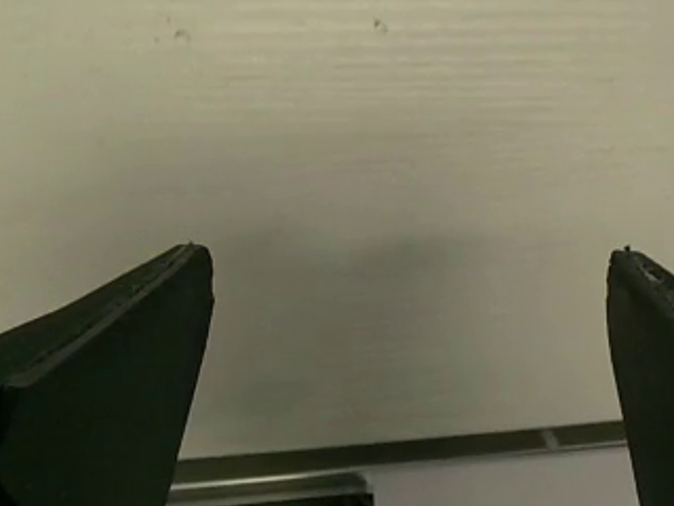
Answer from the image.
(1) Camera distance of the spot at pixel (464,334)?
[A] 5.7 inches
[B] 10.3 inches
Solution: [B]
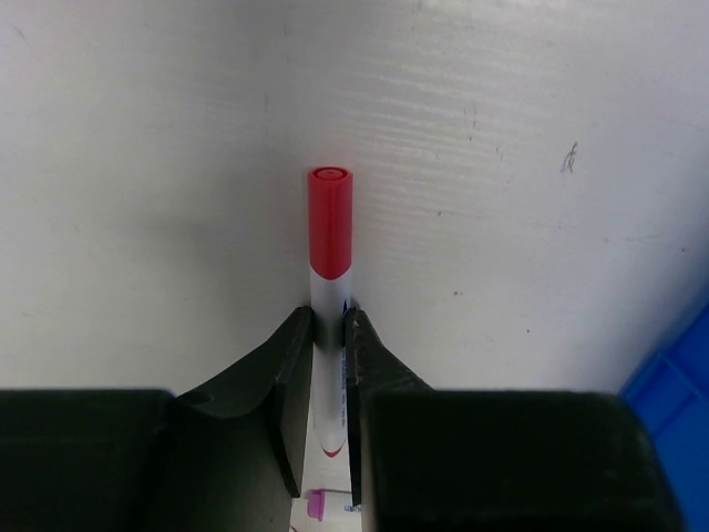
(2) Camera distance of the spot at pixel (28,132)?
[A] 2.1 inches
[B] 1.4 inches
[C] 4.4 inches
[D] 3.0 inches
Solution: [C]
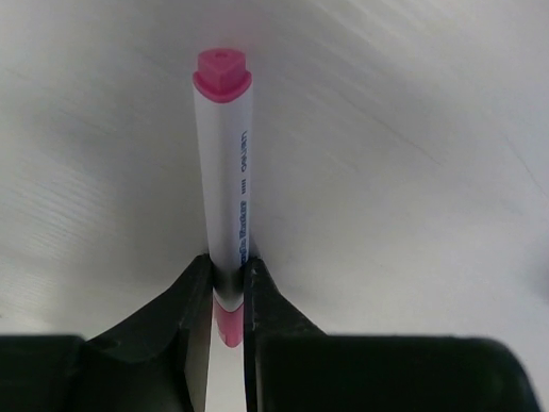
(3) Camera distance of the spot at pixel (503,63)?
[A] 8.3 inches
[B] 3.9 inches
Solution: [B]
